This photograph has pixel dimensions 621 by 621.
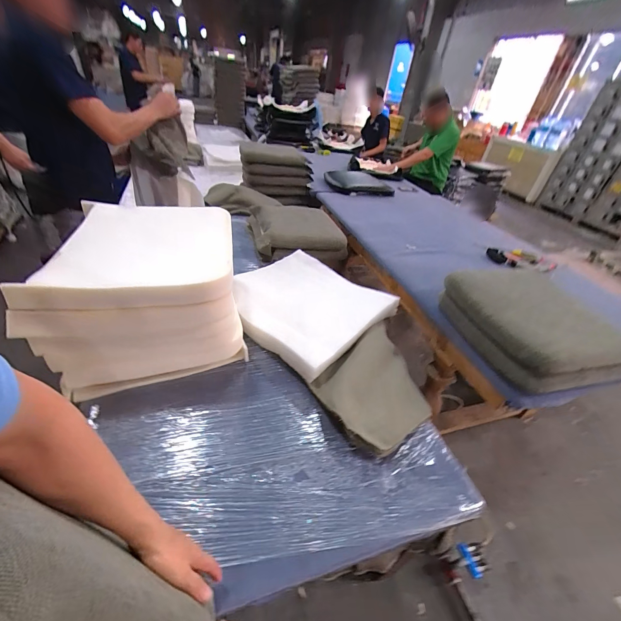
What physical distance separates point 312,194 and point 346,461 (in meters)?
1.83

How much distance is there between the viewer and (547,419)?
1.78 metres

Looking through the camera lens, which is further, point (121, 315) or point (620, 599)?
point (620, 599)

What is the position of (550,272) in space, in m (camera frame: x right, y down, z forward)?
(1.126, -0.177, 1.439)

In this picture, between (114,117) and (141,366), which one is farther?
(114,117)

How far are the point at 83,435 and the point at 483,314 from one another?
0.93m

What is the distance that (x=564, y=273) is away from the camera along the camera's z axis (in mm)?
1456

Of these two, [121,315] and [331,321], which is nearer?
[121,315]

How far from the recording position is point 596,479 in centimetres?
147.5

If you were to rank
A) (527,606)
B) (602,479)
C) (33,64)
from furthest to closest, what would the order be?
(602,479)
(527,606)
(33,64)

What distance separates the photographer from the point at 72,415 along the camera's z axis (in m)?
0.36

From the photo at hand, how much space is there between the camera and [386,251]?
145.2 centimetres

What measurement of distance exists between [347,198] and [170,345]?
1656 millimetres

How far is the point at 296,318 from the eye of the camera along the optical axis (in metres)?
1.05

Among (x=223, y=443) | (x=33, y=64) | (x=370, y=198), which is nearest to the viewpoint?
(x=223, y=443)

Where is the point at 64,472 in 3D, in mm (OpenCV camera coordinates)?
(-284, 187, 354)

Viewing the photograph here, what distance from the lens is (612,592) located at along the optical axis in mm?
1132

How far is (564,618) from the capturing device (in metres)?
1.07

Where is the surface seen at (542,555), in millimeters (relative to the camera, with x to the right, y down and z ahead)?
(920, 973, 1217)

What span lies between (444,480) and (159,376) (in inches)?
30.53

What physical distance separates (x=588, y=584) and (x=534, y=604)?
10.34 inches

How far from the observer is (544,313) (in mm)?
886

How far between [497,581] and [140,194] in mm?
2218
